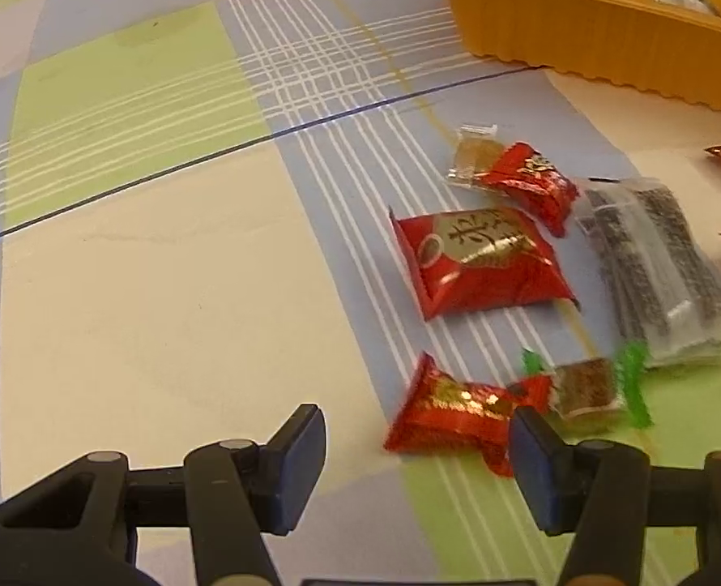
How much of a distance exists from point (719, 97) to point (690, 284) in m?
0.145

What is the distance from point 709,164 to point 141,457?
28.1cm

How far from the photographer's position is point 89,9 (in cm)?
41.8

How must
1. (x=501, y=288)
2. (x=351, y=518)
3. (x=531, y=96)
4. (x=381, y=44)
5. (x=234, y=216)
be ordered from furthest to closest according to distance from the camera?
(x=381, y=44) > (x=531, y=96) > (x=234, y=216) > (x=501, y=288) > (x=351, y=518)

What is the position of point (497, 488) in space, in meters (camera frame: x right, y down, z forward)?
(0.042, 0.062, 0.181)

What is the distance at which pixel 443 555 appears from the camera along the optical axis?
170 millimetres

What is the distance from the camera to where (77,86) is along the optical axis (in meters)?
0.344

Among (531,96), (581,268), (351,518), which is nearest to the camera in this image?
(351,518)

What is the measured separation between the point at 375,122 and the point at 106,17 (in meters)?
0.266

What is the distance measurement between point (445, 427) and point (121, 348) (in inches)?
5.11

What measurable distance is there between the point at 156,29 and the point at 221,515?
0.383 meters

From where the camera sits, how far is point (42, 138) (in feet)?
1.031

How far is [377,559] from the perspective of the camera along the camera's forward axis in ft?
0.563

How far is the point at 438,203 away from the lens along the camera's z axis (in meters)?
0.256

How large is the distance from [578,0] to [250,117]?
17.3cm

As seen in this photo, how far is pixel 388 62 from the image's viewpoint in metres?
0.321

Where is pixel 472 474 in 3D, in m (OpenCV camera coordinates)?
(0.035, 0.058, 0.185)

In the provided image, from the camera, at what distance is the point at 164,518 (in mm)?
93

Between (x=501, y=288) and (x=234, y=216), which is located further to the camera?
(x=234, y=216)

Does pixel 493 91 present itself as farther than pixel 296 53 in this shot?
No

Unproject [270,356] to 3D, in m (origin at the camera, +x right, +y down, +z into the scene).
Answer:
(-0.033, 0.023, 0.218)

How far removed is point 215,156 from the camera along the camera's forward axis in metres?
0.287

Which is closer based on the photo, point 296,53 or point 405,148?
point 405,148
